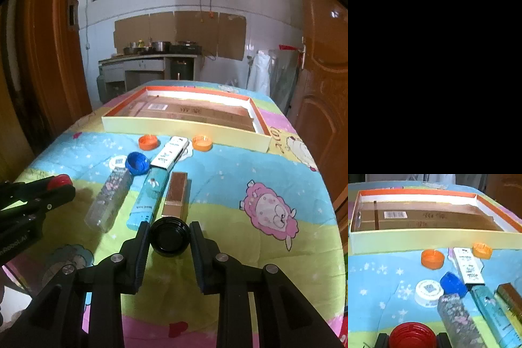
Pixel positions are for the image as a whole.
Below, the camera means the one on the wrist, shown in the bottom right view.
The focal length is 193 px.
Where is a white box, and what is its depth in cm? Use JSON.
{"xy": [468, 265], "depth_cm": 23.2}
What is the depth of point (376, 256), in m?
0.247
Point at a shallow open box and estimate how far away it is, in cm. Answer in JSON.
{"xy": [441, 240], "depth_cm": 26.1}
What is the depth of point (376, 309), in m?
0.182
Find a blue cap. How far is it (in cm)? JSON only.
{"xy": [453, 284], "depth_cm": 19.4}
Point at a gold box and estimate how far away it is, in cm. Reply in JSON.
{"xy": [517, 306], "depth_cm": 17.5}
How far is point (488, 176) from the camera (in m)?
1.056
